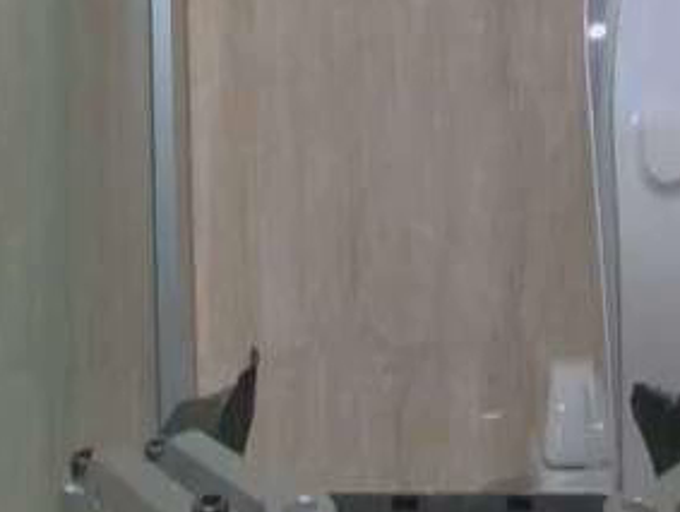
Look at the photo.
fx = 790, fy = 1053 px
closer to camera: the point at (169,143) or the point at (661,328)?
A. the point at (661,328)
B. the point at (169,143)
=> A. the point at (661,328)
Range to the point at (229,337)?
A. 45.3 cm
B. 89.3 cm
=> B. 89.3 cm
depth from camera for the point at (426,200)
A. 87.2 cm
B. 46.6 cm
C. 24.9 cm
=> A. 87.2 cm
